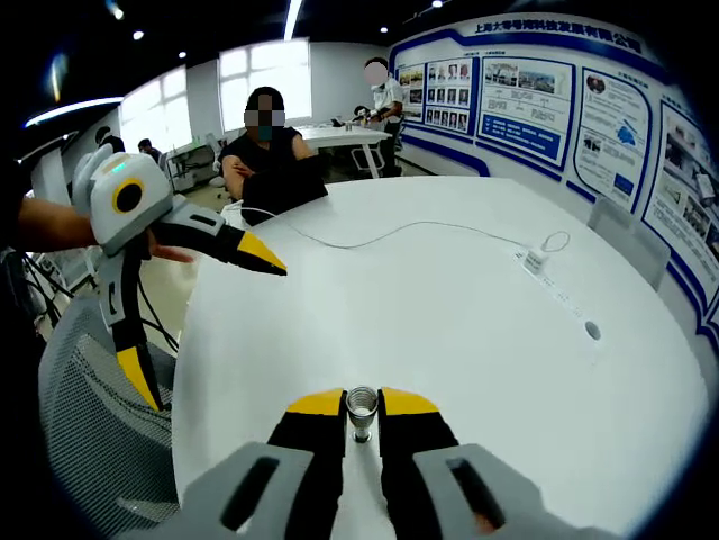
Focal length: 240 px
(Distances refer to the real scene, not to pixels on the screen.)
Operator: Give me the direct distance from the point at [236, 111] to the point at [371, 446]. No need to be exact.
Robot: About 188 inches
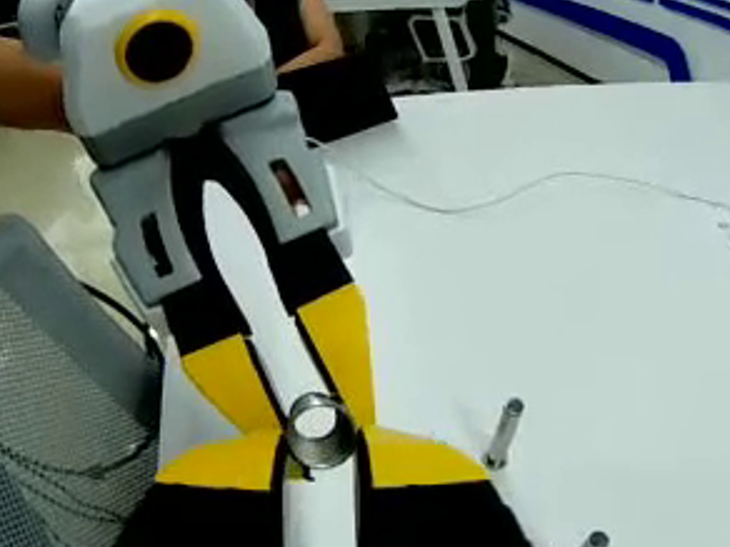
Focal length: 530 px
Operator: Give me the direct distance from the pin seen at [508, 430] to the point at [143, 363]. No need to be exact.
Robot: About 10 inches
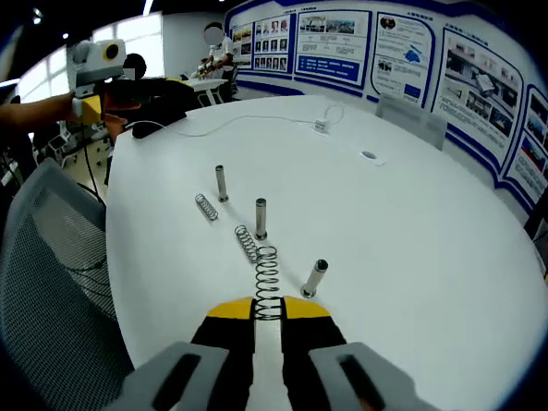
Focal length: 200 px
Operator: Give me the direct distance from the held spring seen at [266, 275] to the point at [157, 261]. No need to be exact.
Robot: About 5 inches
